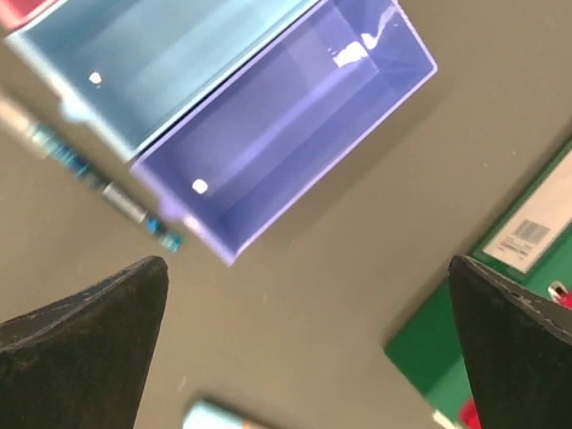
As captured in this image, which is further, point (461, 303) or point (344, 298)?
point (344, 298)

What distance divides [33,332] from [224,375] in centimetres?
28.4

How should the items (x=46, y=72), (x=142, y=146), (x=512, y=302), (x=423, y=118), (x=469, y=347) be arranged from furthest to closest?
1. (x=423, y=118)
2. (x=142, y=146)
3. (x=46, y=72)
4. (x=469, y=347)
5. (x=512, y=302)

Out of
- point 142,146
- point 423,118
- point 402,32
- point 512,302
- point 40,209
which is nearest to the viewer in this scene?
point 512,302

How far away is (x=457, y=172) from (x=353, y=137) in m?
0.134

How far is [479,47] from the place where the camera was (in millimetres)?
354

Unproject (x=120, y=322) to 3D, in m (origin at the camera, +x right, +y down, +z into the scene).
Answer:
(-0.040, 0.026, 0.117)

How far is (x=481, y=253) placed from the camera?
1.217ft

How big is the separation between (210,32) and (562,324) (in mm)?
277

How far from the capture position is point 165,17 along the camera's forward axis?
0.298 metres

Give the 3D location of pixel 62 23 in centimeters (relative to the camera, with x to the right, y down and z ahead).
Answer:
(-11.5, -9.9, 24.9)

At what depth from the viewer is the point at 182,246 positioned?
33.1cm

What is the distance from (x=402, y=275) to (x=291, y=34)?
0.661 feet

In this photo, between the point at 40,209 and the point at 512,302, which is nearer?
the point at 512,302

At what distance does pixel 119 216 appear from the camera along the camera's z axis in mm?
318

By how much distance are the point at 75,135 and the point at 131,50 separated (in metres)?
0.063

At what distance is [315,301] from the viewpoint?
36.3cm

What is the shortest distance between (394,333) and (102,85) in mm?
282

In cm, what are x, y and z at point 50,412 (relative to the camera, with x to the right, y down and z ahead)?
(-4.2, 3.5, 8.8)

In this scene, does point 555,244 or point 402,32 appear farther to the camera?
point 555,244

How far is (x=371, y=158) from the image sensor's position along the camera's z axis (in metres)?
0.350

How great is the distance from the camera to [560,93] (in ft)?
1.243

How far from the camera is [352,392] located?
387 mm
